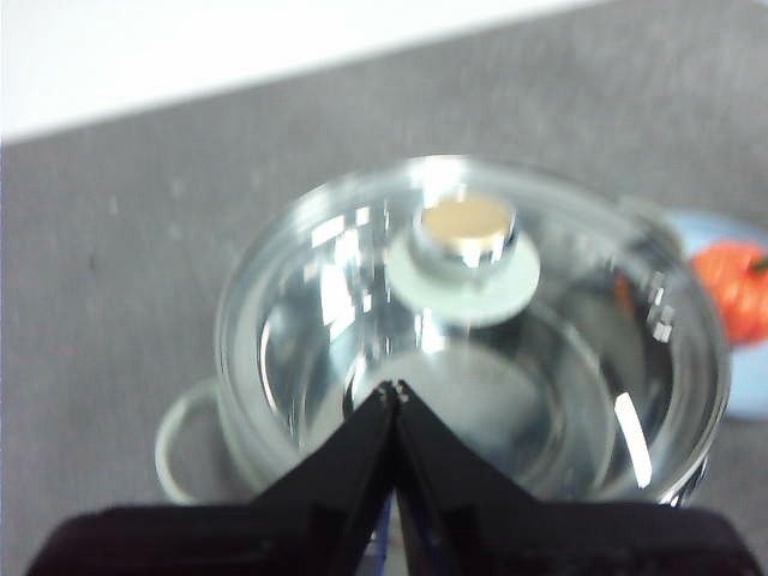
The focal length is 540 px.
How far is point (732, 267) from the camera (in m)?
0.387
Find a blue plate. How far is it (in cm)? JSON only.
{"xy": [700, 228], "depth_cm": 48.1}
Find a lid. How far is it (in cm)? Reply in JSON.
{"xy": [521, 378], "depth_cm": 37.8}
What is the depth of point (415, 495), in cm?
9.1
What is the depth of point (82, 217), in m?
0.543
